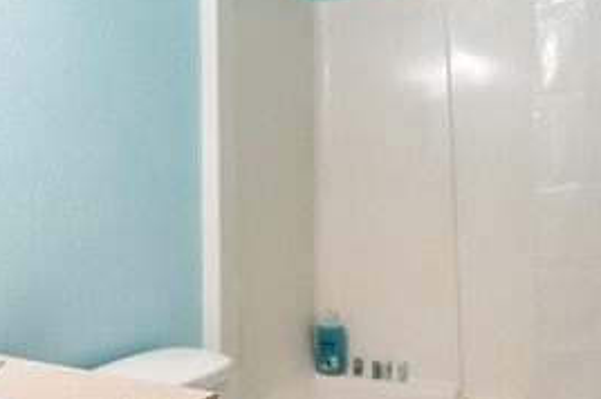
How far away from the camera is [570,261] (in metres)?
1.82

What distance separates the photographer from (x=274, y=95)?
2.33 m

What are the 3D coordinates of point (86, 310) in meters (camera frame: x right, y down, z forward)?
(-0.51, 0.26, 1.47)

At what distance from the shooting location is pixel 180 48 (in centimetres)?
182

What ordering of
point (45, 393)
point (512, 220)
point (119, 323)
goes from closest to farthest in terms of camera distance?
point (45, 393)
point (119, 323)
point (512, 220)

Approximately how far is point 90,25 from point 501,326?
66.5 inches

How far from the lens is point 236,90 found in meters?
2.05

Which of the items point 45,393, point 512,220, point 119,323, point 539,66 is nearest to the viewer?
point 45,393

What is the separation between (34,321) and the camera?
4.36 ft

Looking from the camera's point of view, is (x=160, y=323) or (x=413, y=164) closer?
(x=160, y=323)

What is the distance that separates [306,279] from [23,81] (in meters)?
1.49

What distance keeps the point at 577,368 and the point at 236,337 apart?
3.20 ft

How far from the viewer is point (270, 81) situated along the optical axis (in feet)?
7.54

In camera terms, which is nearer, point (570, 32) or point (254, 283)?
point (570, 32)

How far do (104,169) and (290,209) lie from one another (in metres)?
1.01

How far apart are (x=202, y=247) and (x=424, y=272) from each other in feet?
3.07

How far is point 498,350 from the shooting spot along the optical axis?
7.61 feet

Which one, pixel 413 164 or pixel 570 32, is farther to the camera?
pixel 413 164

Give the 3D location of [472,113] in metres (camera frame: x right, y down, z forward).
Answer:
(0.60, -0.31, 2.38)

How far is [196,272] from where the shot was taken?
189 centimetres

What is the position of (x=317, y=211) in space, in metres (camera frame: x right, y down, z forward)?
(0.06, 0.05, 2.63)

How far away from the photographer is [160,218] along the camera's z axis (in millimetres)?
1736

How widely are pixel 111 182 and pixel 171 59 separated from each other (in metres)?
0.43
